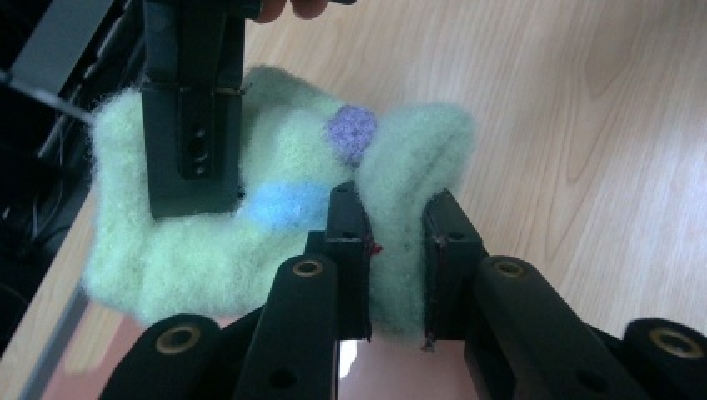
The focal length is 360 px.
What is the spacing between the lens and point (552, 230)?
0.21 meters

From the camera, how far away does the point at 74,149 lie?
1611 millimetres

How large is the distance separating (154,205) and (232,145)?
0.03m

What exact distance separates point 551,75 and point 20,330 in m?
0.57

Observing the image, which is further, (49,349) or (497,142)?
(49,349)

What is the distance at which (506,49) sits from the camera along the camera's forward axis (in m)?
0.26

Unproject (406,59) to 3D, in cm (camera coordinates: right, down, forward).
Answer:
(4.3, -11.5, 29.5)

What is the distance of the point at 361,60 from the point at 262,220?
25.6 cm

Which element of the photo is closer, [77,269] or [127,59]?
[77,269]

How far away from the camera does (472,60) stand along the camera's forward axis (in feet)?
0.88

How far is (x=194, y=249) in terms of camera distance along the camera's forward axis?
9.2cm

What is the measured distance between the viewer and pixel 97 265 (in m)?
0.09

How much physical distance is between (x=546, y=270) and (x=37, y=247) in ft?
6.36

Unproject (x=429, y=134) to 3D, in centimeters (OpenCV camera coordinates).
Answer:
(1.8, -1.6, 8.7)

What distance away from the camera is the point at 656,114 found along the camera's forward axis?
0.21m

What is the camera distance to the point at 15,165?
1487 millimetres

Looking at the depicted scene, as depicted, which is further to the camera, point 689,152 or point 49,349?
point 49,349

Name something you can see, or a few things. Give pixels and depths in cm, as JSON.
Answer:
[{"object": "fuzzy pale-green knitted glove", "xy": [275, 207], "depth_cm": 9.4}]
